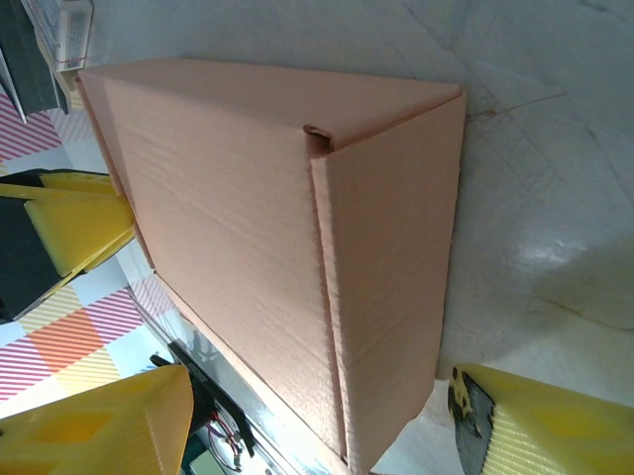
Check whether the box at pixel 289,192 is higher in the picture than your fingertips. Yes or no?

Yes.

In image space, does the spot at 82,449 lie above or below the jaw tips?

Below.

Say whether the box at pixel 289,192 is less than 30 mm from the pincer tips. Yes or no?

No.

